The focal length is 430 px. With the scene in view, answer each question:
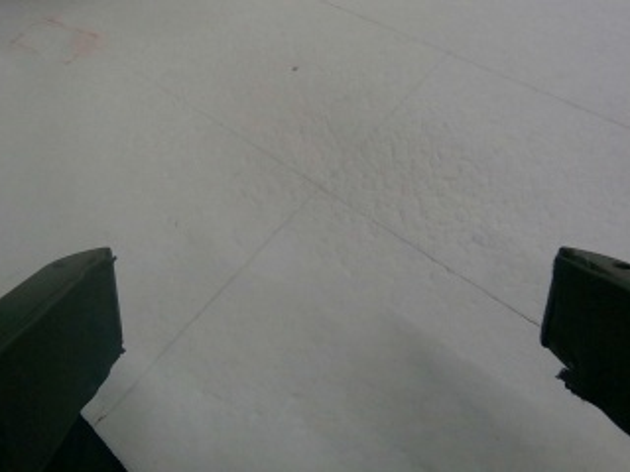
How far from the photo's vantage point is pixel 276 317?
0.464 feet

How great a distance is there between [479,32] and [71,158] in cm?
19.3

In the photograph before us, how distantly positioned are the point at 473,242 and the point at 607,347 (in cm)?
7.7

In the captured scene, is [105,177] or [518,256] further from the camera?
[105,177]

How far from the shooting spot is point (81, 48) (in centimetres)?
21.2

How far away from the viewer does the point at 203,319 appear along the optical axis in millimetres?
142

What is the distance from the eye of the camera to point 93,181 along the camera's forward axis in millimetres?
171

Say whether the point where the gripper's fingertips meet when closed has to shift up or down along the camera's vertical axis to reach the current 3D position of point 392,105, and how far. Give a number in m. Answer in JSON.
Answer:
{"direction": "up", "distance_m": 0.062}

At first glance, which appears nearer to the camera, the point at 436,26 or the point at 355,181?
the point at 355,181

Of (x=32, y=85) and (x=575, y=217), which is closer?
(x=575, y=217)

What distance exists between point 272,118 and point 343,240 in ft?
0.215

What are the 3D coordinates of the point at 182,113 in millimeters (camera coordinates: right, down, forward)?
(-59, -55, 187)

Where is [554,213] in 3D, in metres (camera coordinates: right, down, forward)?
(0.084, -0.008, 0.156)

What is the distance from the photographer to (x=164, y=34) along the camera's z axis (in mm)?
214

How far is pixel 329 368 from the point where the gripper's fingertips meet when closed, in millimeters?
40

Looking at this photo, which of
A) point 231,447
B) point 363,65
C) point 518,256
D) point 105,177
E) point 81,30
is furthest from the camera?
point 81,30

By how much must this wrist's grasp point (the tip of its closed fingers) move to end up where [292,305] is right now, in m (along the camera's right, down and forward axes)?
(-0.010, 0.017, 0.031)

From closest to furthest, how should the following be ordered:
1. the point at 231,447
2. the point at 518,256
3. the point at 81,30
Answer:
the point at 231,447, the point at 518,256, the point at 81,30

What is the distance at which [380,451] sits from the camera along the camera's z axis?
12.2cm

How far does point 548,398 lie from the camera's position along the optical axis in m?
0.127

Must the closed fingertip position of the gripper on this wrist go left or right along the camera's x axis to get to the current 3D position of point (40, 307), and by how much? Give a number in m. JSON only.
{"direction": "left", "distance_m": 0.045}

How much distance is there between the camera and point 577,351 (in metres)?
0.084

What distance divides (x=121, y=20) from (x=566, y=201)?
0.228 metres

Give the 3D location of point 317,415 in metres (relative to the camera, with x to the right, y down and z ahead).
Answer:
(0.001, 0.054, 0.127)

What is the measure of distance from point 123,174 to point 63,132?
0.041m

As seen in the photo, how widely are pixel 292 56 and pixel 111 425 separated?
16.9cm

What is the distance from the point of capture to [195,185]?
168 millimetres
